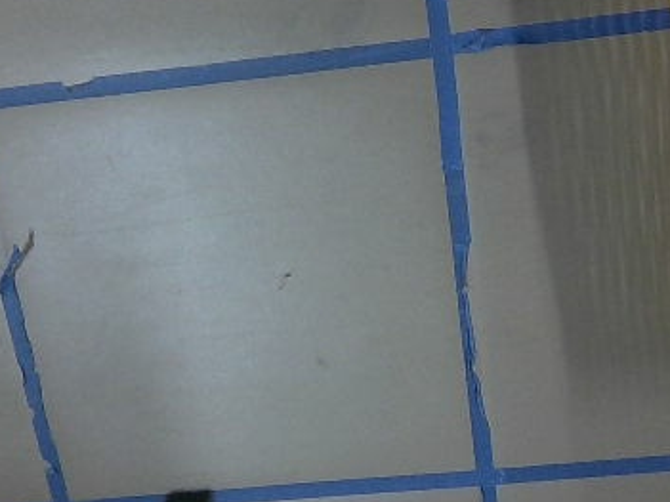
Question: Depth reading at the surface at column 176, row 447? [cm] Digits only.
Answer: 51.1

Question: How far does the camera sit from the surface at column 390, row 271? [cm] Digits only.
Answer: 45.9

Question: is the surface at column 275, row 357 further away than 90 cm from cam
Answer: no

Question: The surface at column 438, row 23 is how far from the camera? [cm] Digits only.
Answer: 41.3

